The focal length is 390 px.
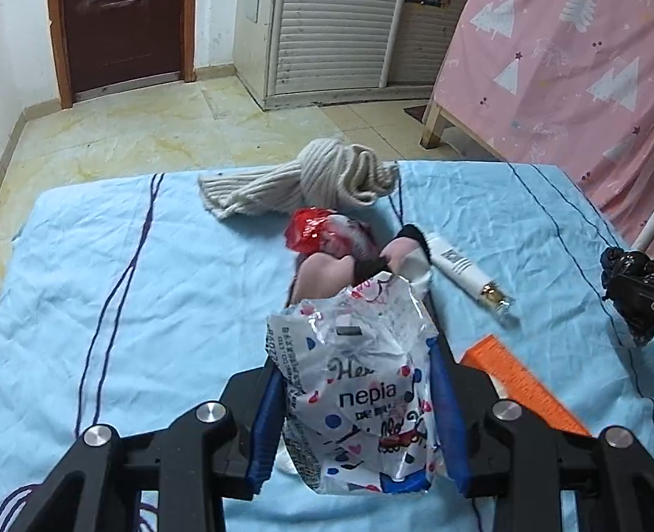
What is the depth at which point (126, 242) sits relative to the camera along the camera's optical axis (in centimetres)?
25.8

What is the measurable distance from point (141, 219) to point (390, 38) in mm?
2146

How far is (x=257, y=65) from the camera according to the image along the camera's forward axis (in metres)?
1.88

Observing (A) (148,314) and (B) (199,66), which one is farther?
(B) (199,66)

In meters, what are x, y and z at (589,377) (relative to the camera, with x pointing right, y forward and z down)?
(0.185, 0.221, 0.083)

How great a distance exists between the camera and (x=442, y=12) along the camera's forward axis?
6.404ft

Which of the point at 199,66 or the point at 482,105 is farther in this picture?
the point at 199,66

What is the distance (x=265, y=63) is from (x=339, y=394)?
79.36 inches

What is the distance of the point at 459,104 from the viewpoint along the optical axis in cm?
158.0

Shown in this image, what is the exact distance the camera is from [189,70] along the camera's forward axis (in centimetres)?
211.9

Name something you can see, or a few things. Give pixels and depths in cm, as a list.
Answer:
- crumpled white tissue wrapper [356, 394]: 9.9 cm
- blue bedsheet [118, 294]: 22.8 cm
- beige knit cloth [319, 181]: 26.7 cm
- black bag [629, 266]: 20.6 cm
- red foil wrapper [316, 228]: 24.3 cm

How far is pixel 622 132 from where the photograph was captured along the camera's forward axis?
3.281 ft

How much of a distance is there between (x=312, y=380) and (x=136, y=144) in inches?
74.88

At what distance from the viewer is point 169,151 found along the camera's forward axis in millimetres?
1635

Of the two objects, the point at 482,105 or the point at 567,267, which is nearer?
the point at 567,267

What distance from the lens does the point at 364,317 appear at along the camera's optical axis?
0.358 ft

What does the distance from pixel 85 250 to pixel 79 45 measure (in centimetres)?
233.1

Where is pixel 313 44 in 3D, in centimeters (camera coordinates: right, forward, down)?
(-9.0, 178.3, -115.3)
